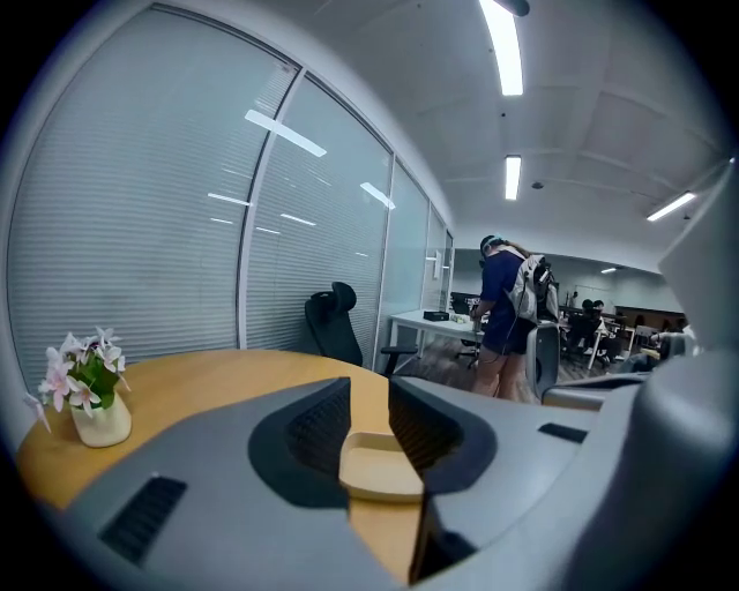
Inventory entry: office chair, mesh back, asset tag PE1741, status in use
<question>The surface at 313,305 is how far from the backpack located at 529,291? A rough figure will do.</question>
<answer>That's roughly 4 feet.</answer>
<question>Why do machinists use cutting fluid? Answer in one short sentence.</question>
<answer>It cools and lubricates the cutting tool and the workpiece.</answer>
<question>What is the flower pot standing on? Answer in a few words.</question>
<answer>On the round wooden table</answer>
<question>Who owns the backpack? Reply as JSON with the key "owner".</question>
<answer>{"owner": "can't tell from the photo"}</answer>
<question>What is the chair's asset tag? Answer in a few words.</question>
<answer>Asset tag PE1741</answer>
<question>What depth does the camera see the backpack located at 529,291 at? A rough figure will do.</question>
<answer>I'd estimate 3 feet.</answer>
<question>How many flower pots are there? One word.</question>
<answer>One</answer>
